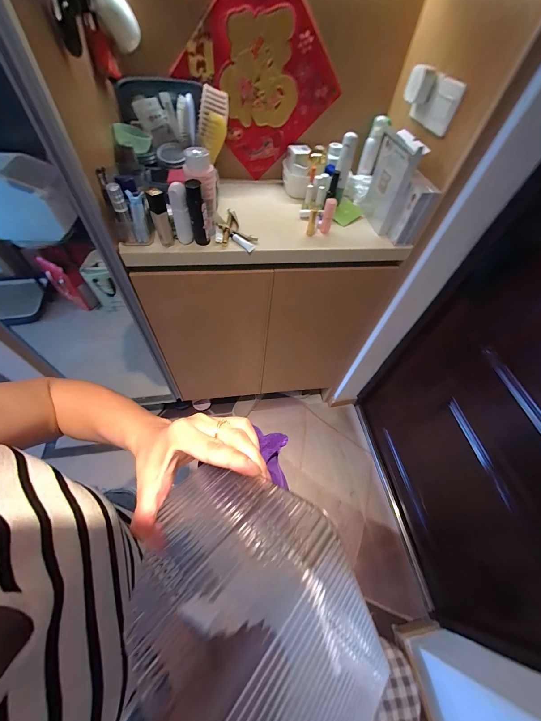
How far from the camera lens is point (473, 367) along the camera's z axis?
1064 mm

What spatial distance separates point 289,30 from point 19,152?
133.7 cm

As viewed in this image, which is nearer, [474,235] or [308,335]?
[474,235]

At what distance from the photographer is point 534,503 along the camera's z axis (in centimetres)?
89.9

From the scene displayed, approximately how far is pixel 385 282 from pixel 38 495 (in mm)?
908

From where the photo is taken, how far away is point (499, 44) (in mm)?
473

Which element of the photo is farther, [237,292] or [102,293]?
[102,293]

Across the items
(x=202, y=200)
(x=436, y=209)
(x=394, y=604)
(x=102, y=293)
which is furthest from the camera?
(x=102, y=293)

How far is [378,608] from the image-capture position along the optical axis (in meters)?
1.08

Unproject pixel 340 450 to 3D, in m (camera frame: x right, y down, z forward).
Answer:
(0.386, 0.496, 1.453)

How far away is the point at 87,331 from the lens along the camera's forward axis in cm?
184.6

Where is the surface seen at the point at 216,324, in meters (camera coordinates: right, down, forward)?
(-0.225, -0.154, 1.100)

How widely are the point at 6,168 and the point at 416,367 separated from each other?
7.246 feet

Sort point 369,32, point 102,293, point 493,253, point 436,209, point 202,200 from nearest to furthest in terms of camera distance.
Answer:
point 202,200 → point 436,209 → point 493,253 → point 369,32 → point 102,293

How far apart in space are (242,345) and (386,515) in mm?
1041

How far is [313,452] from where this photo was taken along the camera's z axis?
146.2cm

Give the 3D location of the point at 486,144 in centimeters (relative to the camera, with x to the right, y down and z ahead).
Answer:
(43.8, -43.9, 52.7)

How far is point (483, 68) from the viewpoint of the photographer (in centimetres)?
50.6

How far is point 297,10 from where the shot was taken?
57.0 cm

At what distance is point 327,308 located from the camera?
3.179ft

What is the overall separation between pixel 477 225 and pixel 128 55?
0.89 m

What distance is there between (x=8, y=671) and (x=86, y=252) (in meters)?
1.95

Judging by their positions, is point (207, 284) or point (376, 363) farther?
point (376, 363)
